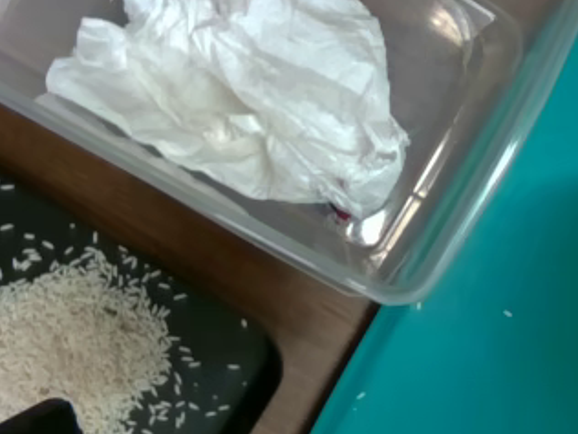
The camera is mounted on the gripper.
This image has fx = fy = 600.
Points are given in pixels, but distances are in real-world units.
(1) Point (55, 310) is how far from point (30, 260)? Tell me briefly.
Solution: approx 0.031 m
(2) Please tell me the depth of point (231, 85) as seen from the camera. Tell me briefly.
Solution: Roughly 0.293 m from the viewpoint.
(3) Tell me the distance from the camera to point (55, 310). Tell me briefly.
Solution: The depth is 0.351 m.
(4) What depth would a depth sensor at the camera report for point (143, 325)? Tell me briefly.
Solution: Point (143, 325) sits about 0.351 m away.
